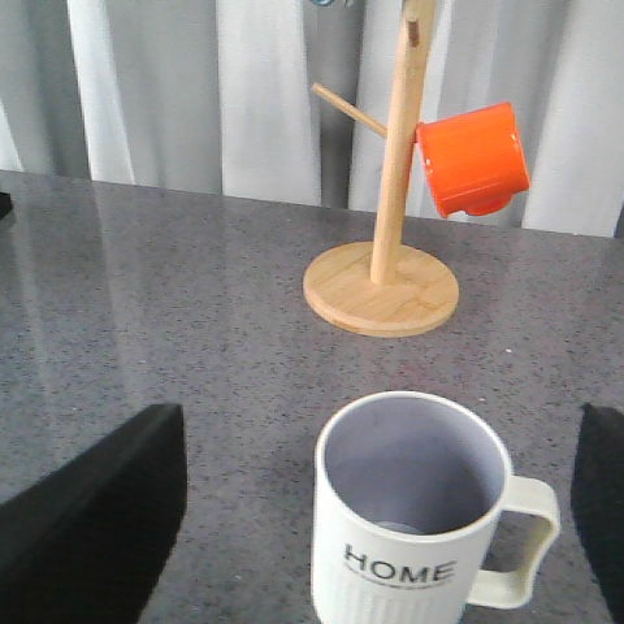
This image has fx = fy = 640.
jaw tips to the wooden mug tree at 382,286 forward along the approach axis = 40.1 centimeters
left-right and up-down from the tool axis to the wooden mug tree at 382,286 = left: 0.4 centimeters, down: 10.7 centimeters
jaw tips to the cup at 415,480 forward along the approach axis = 17.8 centimeters
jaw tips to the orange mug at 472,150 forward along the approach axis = 35.5 centimeters
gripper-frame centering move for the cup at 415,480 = right: 1.4 centimeters, down: 13.3 centimeters
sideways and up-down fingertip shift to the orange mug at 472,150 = right: 5.8 centimeters, up: 1.0 centimeters
